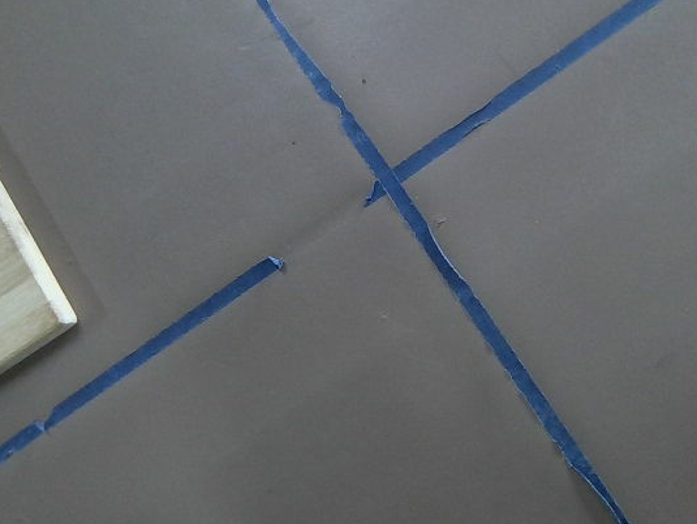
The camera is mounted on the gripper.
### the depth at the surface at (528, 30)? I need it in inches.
13.6

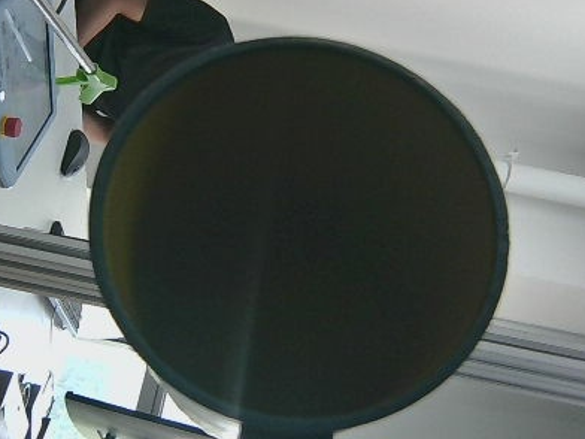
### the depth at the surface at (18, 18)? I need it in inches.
35.2

